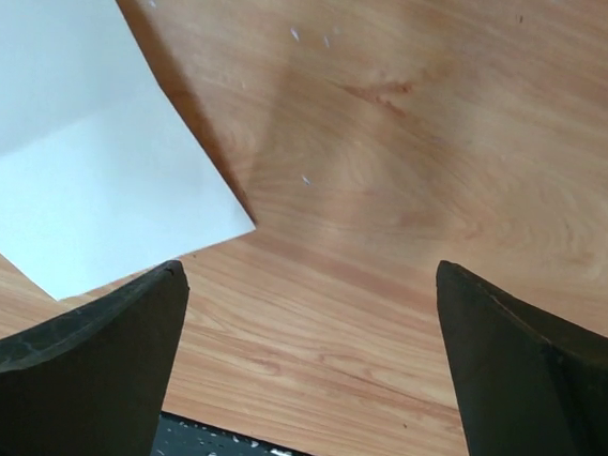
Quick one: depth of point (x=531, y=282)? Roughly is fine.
20 cm from the camera.
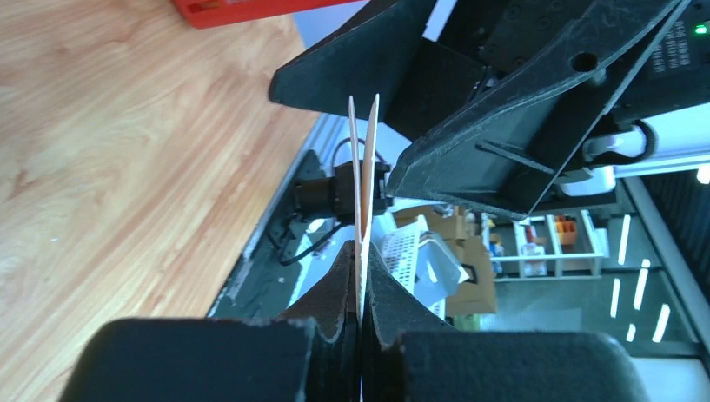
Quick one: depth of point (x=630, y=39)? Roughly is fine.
12 cm from the camera.
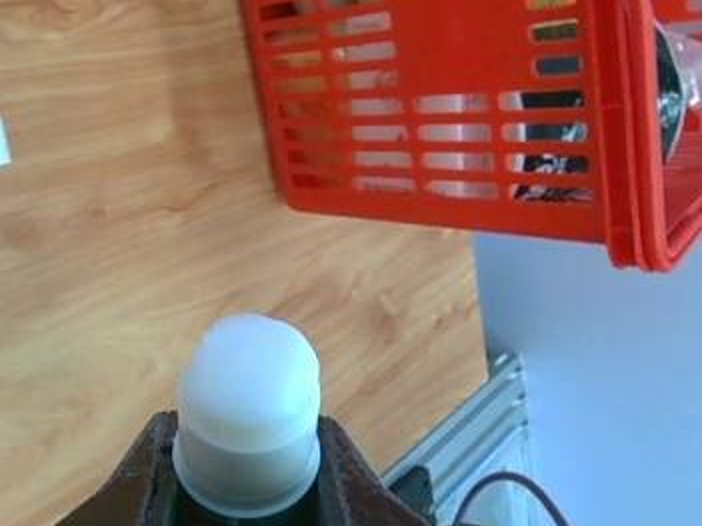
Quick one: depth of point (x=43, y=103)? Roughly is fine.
41 cm from the camera.
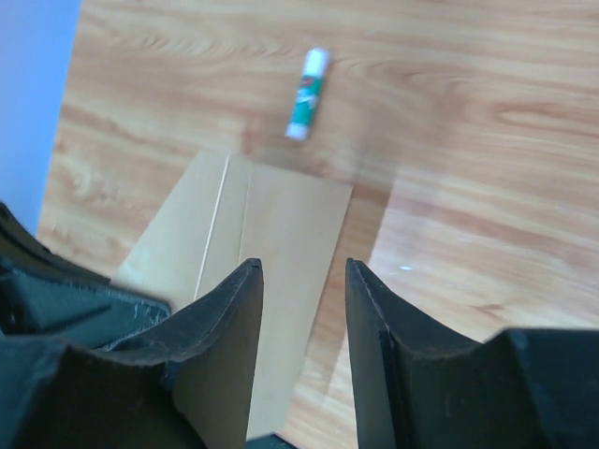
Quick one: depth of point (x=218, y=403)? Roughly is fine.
8 cm from the camera.
